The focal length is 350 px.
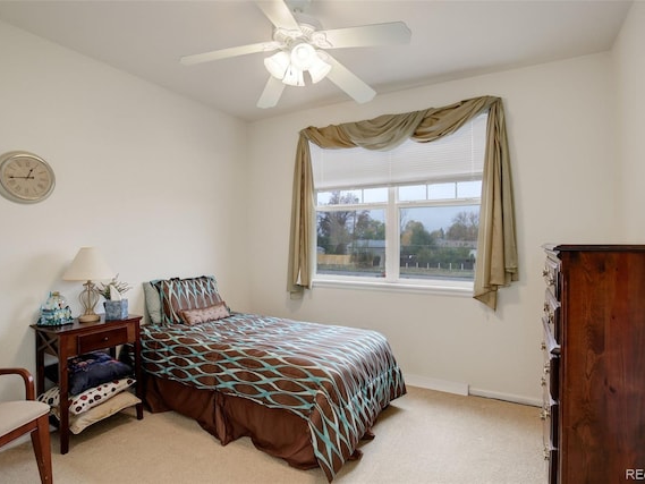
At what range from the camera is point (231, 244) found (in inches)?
163

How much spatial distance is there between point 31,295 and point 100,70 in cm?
181

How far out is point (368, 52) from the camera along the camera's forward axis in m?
2.66

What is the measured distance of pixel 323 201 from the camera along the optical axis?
395cm

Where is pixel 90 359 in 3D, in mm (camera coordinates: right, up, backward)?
(-1714, -871, -2681)

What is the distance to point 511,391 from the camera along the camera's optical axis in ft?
9.42

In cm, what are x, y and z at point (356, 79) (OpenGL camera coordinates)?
(21, 100, -217)

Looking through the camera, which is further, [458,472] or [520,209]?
[520,209]

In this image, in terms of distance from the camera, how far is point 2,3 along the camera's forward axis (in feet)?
7.30

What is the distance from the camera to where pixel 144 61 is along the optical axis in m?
2.90

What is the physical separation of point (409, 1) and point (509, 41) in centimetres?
90

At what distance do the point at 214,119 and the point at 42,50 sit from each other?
1.56 meters

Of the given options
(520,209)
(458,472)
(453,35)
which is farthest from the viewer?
(520,209)

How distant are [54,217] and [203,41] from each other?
65.7 inches

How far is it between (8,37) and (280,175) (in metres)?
2.39

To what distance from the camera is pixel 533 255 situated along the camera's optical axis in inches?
110

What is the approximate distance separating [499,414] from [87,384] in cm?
298

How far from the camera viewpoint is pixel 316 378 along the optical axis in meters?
2.08

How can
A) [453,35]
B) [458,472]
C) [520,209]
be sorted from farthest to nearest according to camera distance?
[520,209]
[453,35]
[458,472]

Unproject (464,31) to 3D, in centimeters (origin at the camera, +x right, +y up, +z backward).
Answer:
(96, 143, -235)

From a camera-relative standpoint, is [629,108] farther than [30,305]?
No

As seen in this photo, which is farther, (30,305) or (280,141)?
(280,141)

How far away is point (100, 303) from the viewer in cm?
294
